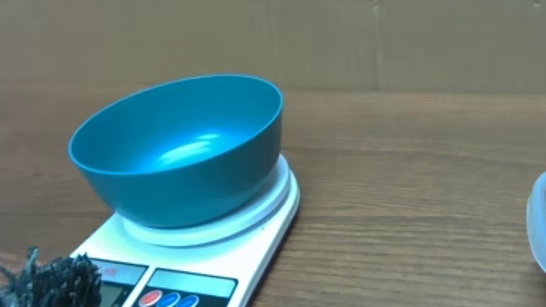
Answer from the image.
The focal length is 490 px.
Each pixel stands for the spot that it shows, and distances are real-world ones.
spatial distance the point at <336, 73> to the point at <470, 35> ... 185 millimeters
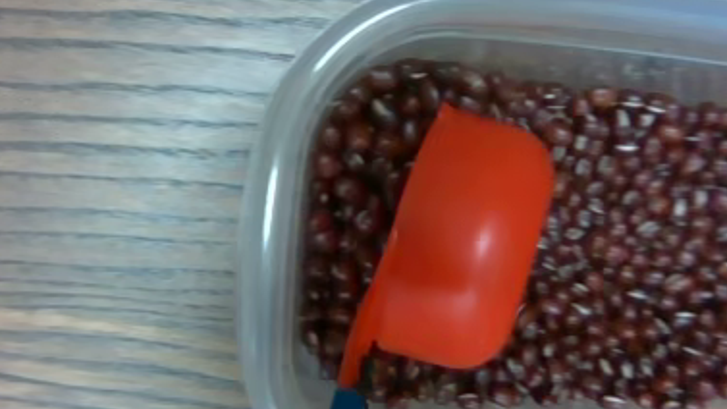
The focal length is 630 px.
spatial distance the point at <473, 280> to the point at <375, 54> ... 75 millimeters
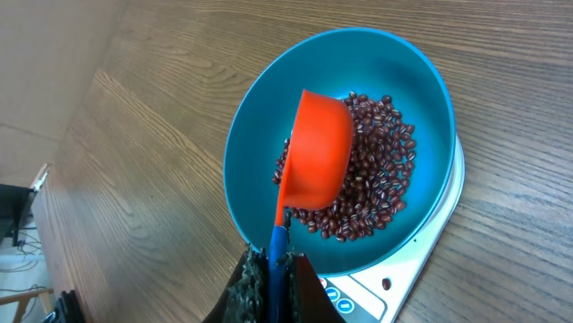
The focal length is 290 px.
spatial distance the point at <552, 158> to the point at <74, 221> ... 770 millimeters
